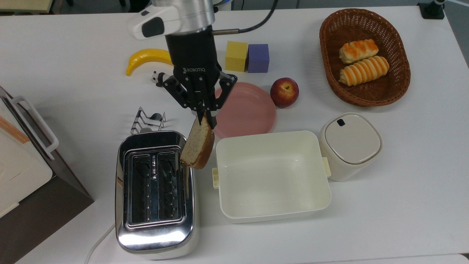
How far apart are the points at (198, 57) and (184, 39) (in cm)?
3.4
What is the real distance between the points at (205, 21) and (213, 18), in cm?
2.6
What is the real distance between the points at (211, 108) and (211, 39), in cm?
11.7
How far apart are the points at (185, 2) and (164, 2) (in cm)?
2.9
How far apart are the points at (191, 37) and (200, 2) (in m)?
0.05
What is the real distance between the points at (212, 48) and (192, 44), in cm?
3.8
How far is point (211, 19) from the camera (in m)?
0.48
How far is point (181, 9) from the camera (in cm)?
44.9
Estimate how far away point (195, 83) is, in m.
0.54
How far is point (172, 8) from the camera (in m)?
0.45
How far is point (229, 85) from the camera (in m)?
0.52
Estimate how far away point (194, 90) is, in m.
0.55
